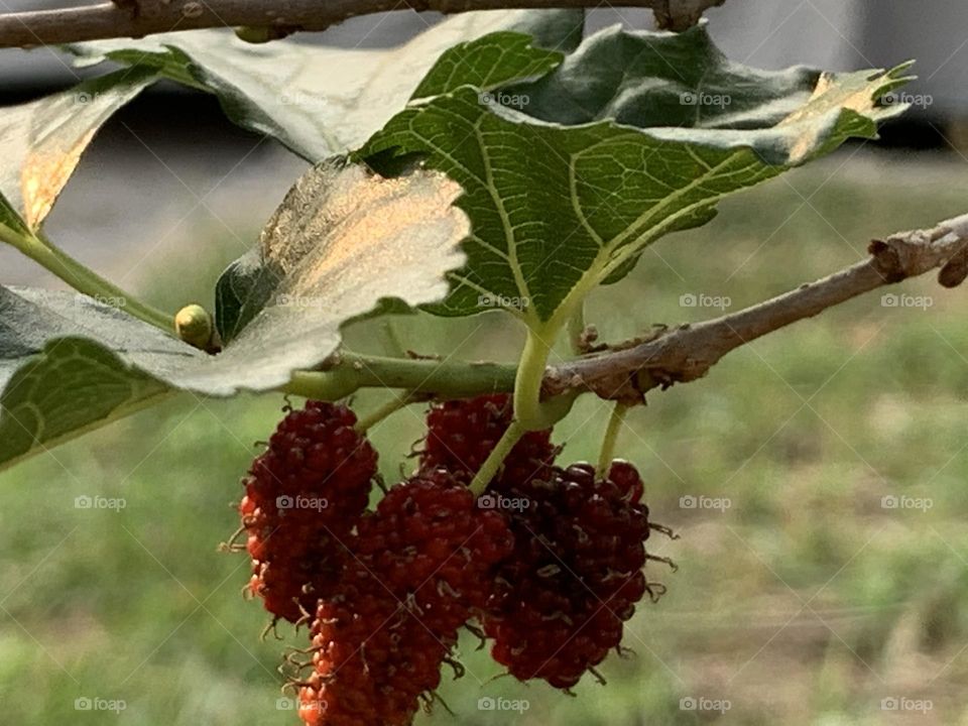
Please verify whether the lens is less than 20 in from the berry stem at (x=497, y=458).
Yes
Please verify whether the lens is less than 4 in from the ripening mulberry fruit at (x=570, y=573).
No
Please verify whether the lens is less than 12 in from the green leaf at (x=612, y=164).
Yes
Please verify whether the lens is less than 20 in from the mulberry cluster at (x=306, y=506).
Yes
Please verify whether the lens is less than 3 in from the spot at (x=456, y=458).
No
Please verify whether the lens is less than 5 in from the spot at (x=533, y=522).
No
